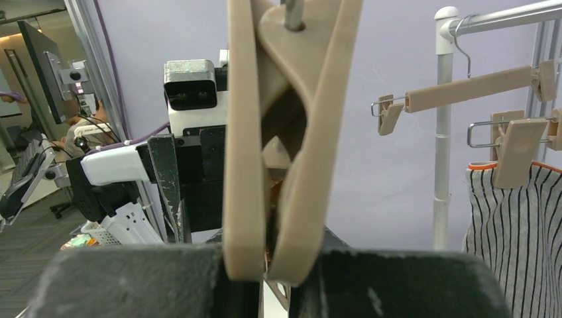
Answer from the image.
Prompt: Find the depth of the spot at pixel [26, 108]. Answer in inches. Return JSON.
Response: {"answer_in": 155.7}

Prompt: What is the depth value of the spot at pixel [40, 265]? Answer in inches. Return JSON.
Response: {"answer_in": 94.8}

Prompt: Report the depth value at the spot at pixel [28, 292]. Answer in inches. Return JSON.
Response: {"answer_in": 83.1}

Prompt: What's the z-distance of the spot at pixel [323, 59] from the camera? Answer in inches. Return JSON.
Response: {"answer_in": 2.3}

